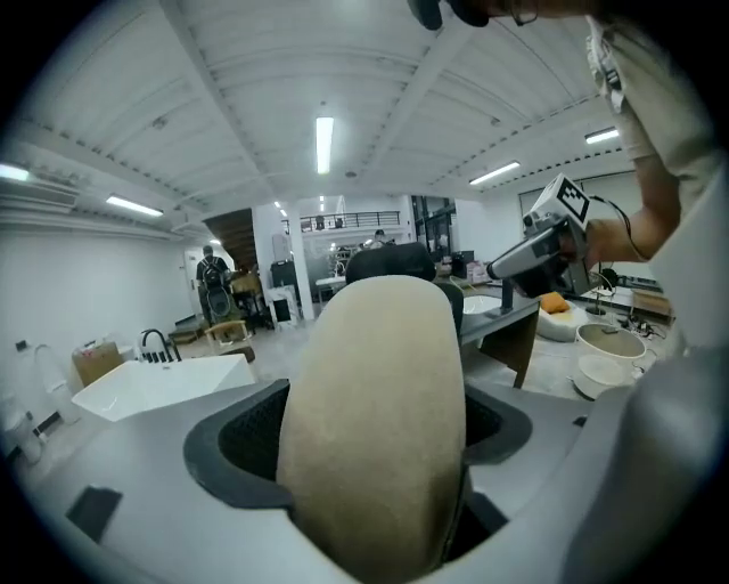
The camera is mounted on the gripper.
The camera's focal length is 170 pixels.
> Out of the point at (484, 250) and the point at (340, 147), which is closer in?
The point at (340, 147)
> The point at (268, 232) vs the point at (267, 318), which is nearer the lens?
The point at (267, 318)
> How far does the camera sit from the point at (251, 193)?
~298 centimetres
